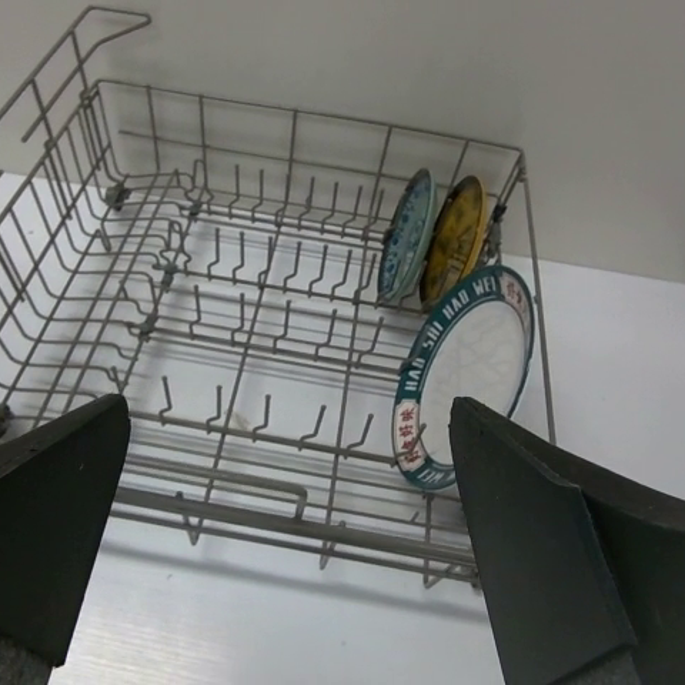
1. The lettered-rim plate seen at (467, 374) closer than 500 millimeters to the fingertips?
yes
